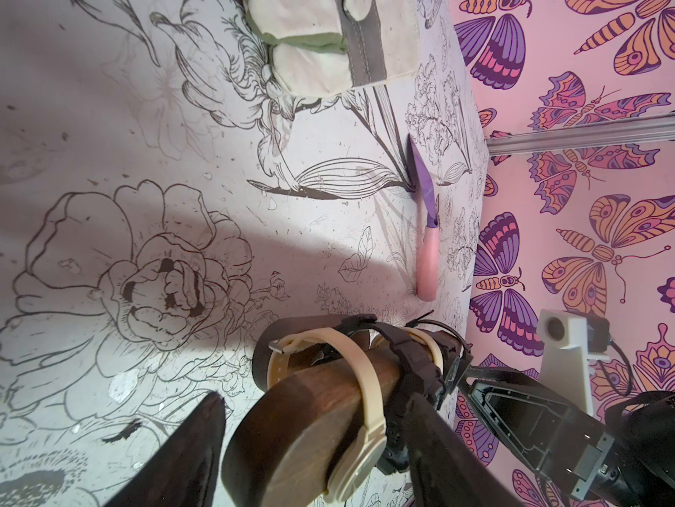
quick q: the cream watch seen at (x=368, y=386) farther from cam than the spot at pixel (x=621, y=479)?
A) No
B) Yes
A

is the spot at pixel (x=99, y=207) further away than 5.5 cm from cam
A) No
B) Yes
B

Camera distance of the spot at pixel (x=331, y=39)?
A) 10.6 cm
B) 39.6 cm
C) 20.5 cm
C

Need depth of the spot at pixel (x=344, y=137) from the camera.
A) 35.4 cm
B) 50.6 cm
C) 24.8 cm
C

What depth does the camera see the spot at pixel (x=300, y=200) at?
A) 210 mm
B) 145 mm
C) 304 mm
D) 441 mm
A

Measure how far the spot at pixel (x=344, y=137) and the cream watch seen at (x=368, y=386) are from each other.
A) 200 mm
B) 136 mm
A

